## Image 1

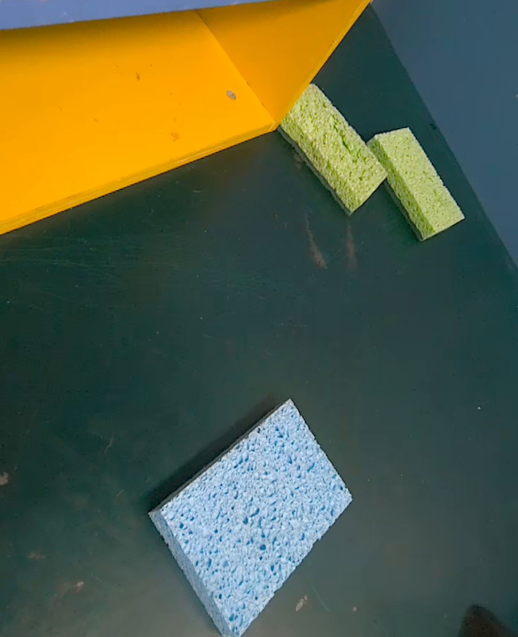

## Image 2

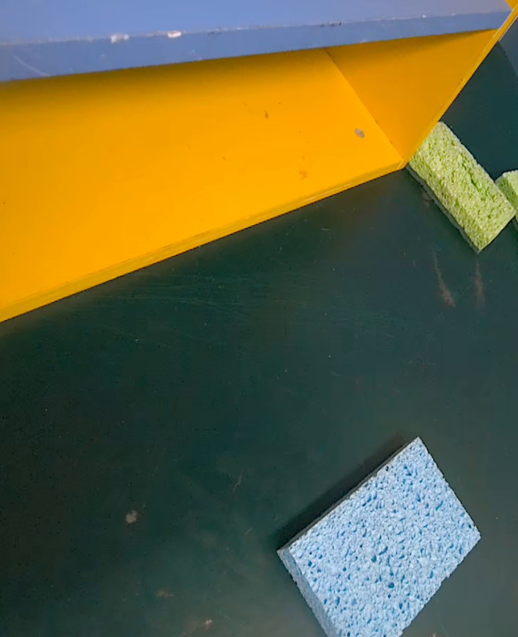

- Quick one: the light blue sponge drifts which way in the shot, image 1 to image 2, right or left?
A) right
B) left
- A
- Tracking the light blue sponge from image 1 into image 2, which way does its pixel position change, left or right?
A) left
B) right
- B
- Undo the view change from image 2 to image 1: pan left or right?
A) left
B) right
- A
